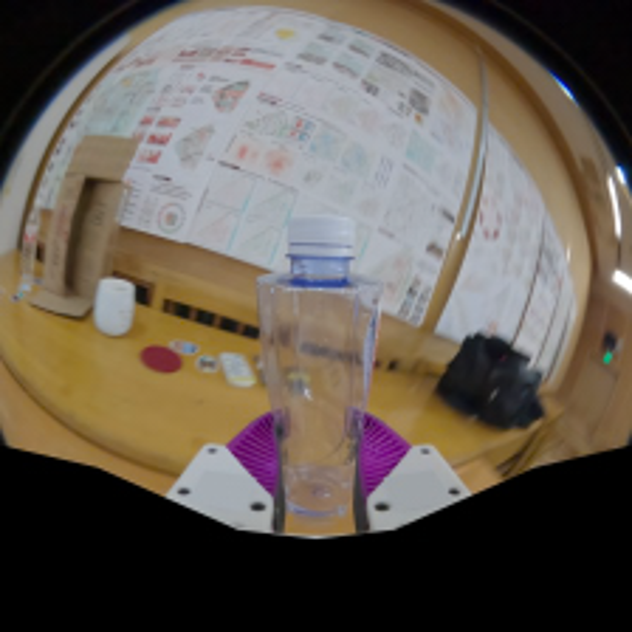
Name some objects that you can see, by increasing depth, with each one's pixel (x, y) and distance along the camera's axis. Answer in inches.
1. white cup: [114, 311], 13.5 in
2. dark red coaster: [162, 359], 15.4 in
3. small round sticker: [207, 365], 17.8 in
4. small round sticker: [184, 348], 18.6 in
5. white remote control: [235, 368], 19.0 in
6. black bag: [489, 379], 23.8 in
7. paper poster: [492, 292], 38.9 in

